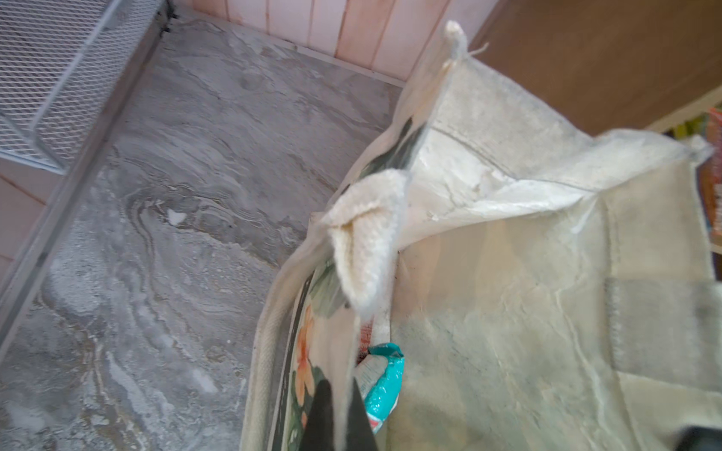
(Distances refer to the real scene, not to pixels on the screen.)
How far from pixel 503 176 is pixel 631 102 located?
128 millimetres

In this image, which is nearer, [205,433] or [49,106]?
[49,106]

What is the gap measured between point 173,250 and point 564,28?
1.474 ft

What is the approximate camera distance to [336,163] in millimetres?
421

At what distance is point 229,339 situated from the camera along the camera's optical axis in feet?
1.017

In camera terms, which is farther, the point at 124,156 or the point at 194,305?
the point at 124,156

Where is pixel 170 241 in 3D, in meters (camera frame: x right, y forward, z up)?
(-0.228, 0.323, -0.018)

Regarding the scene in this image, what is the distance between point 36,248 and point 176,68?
276 mm

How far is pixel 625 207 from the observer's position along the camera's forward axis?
18.6cm

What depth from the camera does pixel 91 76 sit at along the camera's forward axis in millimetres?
202

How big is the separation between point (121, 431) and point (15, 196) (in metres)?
0.270

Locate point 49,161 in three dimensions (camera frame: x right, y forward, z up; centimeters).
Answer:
(-21.6, 18.0, 4.2)

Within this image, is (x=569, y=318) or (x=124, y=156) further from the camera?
(x=124, y=156)

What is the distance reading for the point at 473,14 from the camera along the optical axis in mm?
436

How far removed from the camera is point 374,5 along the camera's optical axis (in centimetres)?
43.3

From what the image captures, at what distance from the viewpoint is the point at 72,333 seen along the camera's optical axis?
0.270m

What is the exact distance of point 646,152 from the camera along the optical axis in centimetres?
17.7

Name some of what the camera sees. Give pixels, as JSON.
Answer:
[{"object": "cream canvas tote", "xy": [511, 320]}]
